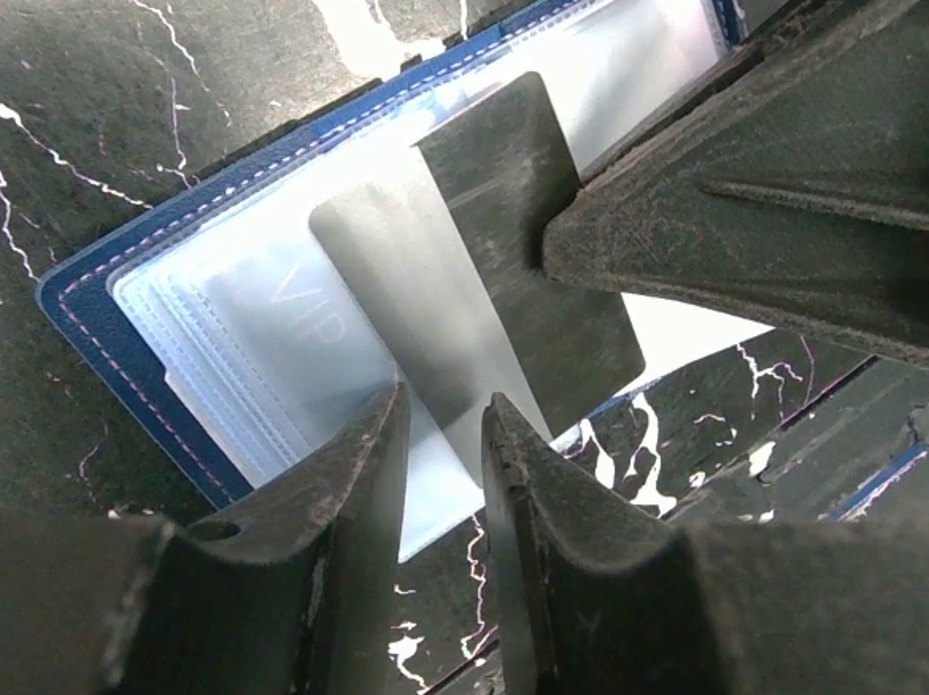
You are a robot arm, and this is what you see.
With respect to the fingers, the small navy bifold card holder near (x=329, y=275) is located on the left.
